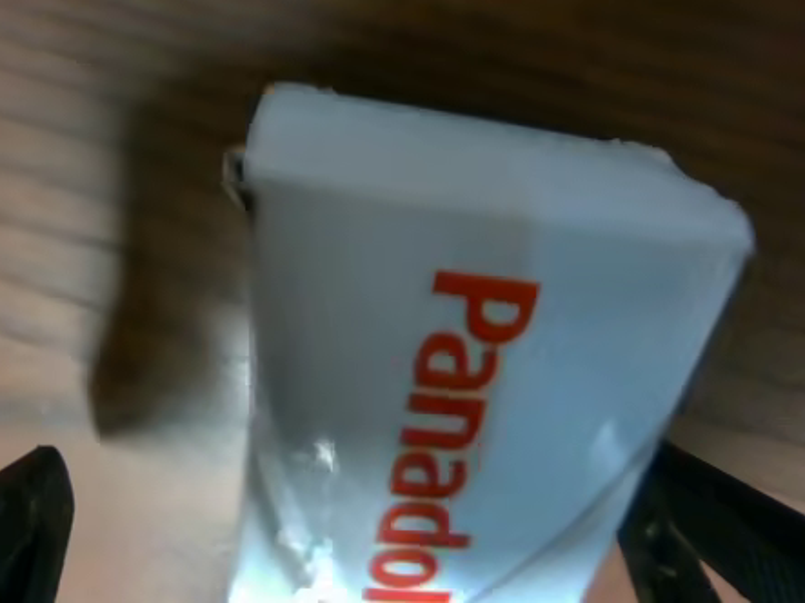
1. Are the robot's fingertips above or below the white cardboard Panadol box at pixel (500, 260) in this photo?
below
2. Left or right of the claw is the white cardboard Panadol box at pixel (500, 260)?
right
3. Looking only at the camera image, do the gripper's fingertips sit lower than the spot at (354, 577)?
no
